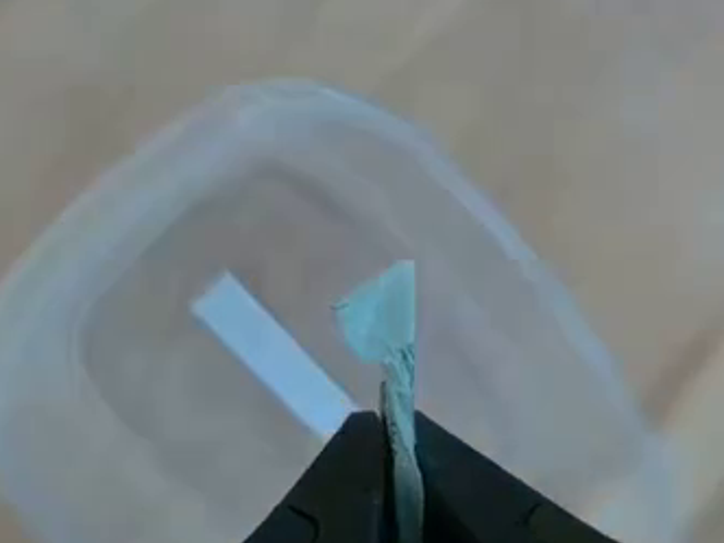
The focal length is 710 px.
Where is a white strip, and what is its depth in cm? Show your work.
Pixel: (264, 347)
Edges: (254, 376), (294, 336)
Apparent span = sqrt((294 - 254)^2 + (376 - 336)^2) = 57 px
True span ≈ 1.2 cm
Depth = focal length * true span / apparent span = 710 * 1.2 / 57 = 14.9 cm
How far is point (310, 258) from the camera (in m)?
0.154
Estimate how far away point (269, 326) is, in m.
0.155
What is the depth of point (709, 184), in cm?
18.1
